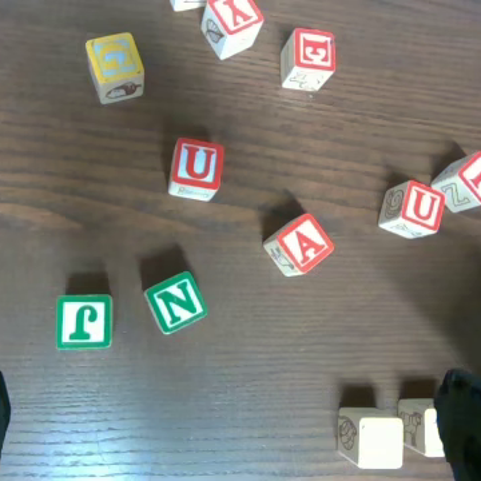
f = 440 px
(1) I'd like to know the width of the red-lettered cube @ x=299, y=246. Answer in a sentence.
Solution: To fit around the red-lettered cube @ x=299, y=246, the fingers should spread 0.038 m.
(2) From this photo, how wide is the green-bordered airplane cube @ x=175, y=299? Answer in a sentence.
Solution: In reality, the green-bordered airplane cube @ x=175, y=299 is 0.029 m wide.
